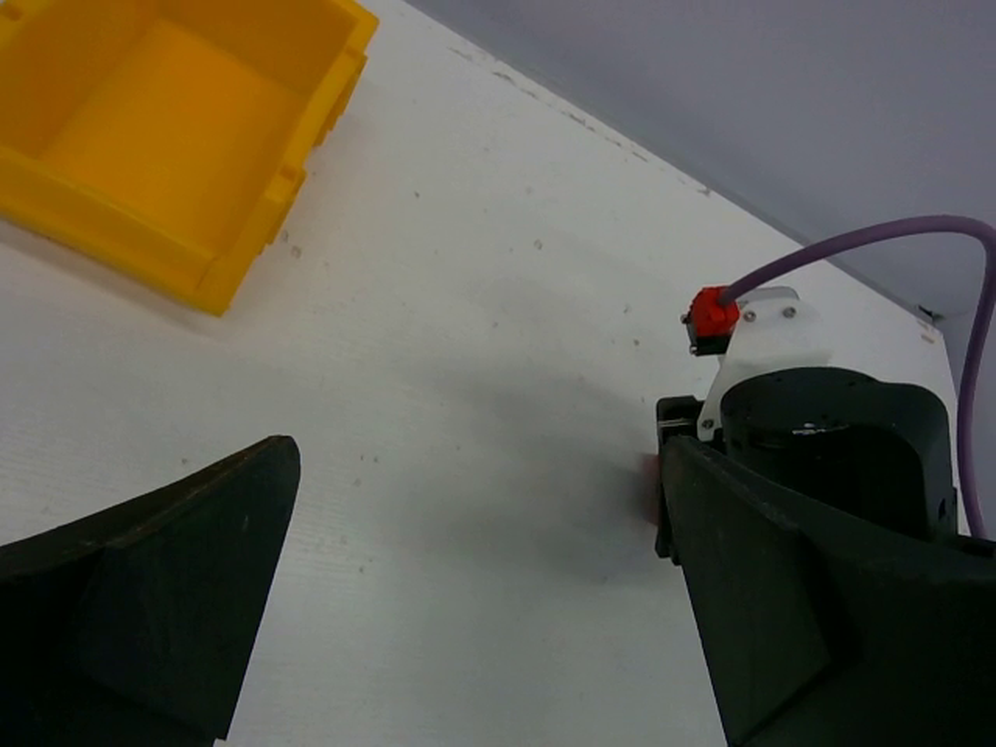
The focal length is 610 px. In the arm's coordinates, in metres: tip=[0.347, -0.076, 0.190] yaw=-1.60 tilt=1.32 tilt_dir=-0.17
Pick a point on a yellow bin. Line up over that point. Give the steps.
Yellow bin: at (164, 120)
Going straight down, the gripper lands at: (293, 571)
Gap right in the image ~ -0.108 m
Gap up in the image ~ 0.229 m
Image right, in the arm's axes = (cos(yaw), sin(yaw)) = (cos(-1.60), sin(-1.60)) = (-0.029, -1.000)
Image up, in the arm's axes = (-sin(yaw), cos(yaw)) = (1.000, -0.029)
Move = gap right * image right + gap up * image up = -0.108 * (-0.029, -1.000) + 0.229 * (1.000, -0.029) = (0.232, 0.101) m
New position = tip + move = (0.347, -0.076) + (0.232, 0.101) = (0.579, 0.025) m
Length of the move = sqrt(0.232**2 + 0.101**2) = 0.253 m
Lined up before the move (within 0.02 m)? 0.253 >= 0.02, so no
